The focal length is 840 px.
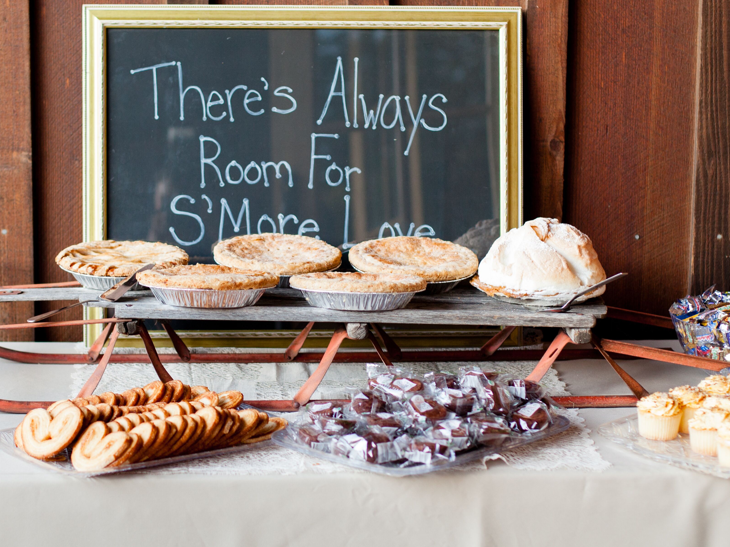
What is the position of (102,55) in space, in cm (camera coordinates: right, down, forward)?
(-74, -61, 228)

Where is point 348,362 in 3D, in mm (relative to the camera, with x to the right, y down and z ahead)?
(-48, 243, 2313)

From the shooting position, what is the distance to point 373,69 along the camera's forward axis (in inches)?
94.0

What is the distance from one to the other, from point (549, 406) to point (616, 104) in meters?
1.11

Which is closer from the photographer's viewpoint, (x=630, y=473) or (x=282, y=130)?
(x=630, y=473)

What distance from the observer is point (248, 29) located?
7.67ft

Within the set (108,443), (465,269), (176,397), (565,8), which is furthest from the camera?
(565,8)

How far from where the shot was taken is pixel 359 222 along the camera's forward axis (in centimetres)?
242

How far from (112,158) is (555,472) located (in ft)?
4.79

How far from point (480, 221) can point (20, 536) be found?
1491 mm

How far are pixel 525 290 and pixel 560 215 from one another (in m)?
0.68

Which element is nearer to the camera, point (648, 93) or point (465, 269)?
point (465, 269)

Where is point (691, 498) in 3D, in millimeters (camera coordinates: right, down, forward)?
(608, 421, 1644)

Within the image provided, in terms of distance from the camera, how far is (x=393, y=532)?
158 centimetres

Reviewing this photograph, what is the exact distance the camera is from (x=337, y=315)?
187 cm

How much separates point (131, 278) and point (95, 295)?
0.11m

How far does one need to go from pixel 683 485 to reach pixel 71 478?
114 centimetres

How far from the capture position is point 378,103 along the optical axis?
7.87 feet

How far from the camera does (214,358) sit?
225 centimetres

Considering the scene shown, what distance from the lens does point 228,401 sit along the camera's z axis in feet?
5.69

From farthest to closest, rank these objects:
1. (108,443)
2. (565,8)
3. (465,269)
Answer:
1. (565,8)
2. (465,269)
3. (108,443)

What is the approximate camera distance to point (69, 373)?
2118 mm

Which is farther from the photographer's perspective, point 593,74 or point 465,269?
point 593,74
